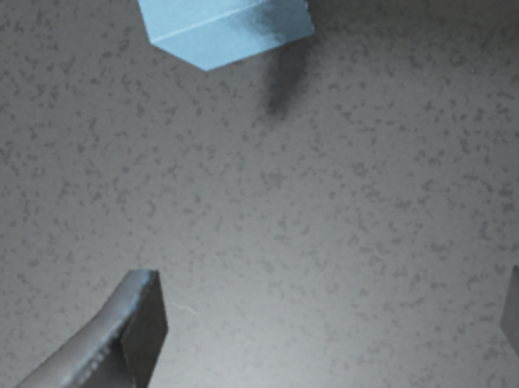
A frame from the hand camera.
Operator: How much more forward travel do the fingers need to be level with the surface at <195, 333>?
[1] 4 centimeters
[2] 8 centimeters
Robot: [1] 4 centimeters
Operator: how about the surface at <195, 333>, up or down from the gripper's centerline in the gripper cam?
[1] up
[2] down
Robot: [2] down
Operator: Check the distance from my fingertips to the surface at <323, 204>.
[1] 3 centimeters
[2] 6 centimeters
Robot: [2] 6 centimeters
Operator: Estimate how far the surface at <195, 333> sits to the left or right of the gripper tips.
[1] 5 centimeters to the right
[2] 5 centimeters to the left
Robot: [2] 5 centimeters to the left
